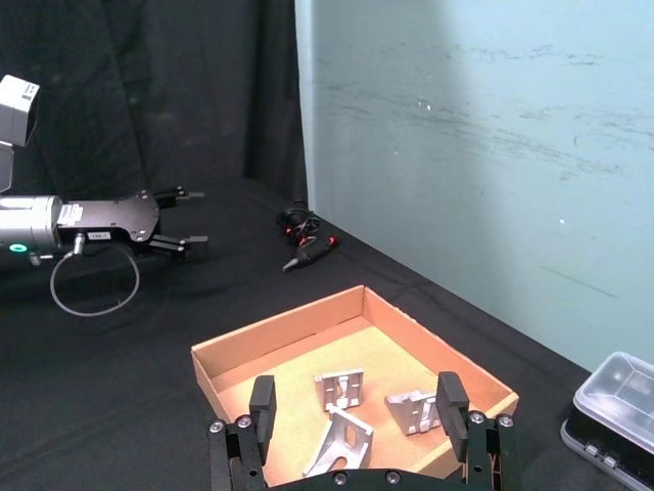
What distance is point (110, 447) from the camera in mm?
312

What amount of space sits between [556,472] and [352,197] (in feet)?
2.87

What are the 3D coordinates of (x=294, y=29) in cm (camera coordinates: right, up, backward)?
(-8.3, 57.3, -105.5)

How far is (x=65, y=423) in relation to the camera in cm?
33.0

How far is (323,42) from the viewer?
105.8 cm

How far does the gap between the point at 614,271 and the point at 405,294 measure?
347 mm

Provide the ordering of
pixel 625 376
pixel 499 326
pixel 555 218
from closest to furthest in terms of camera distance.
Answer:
1. pixel 625 376
2. pixel 499 326
3. pixel 555 218

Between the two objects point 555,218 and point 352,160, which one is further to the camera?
point 352,160

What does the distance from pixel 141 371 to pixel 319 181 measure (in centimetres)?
92.6

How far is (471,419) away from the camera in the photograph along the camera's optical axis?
0.439ft

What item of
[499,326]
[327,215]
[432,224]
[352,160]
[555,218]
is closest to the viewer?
[499,326]

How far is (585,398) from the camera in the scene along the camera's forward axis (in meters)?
0.31

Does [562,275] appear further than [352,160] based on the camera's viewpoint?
No

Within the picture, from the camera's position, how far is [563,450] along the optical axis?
1.077ft

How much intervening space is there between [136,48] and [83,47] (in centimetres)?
10.0

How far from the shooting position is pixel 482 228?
78.5 cm

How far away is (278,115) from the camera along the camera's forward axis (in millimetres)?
1100

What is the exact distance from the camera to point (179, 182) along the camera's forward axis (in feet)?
3.21

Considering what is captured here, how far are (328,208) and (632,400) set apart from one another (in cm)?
98.6

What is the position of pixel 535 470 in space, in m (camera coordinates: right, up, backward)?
(0.165, -0.176, -0.313)

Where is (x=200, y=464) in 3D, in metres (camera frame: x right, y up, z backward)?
(-0.095, -0.165, -0.302)

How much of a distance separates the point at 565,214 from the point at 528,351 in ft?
1.05

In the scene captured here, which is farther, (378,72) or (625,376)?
(378,72)
